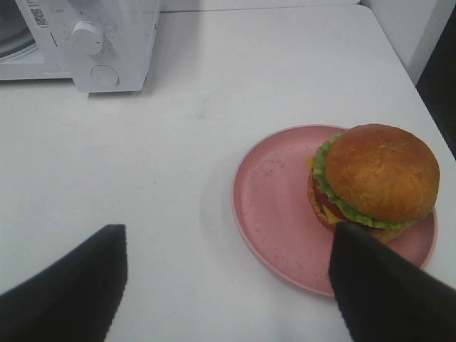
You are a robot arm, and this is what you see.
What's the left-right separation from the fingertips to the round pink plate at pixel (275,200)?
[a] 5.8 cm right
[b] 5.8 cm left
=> a
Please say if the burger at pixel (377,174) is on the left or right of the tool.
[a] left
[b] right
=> b
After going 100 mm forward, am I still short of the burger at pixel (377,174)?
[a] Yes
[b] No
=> a
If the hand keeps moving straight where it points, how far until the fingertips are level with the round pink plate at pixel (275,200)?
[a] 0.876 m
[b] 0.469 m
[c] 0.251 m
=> c
